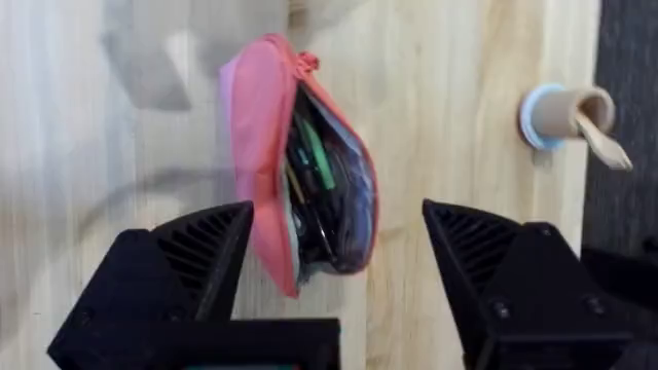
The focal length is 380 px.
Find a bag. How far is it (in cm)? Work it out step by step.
Location: (304, 169)
Edge pixels: (261, 38), (334, 273)
Span in pixels = √((334 - 261)² + (273 - 38)²) = 246 px
Actual span ≈ 21.9 cm
Distance = focal length · actual span / span in pixels = 380 · 21.9 / 246 = 33.8 cm
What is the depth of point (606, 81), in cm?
157.3
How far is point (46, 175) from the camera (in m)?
0.320
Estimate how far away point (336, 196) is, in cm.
36.5
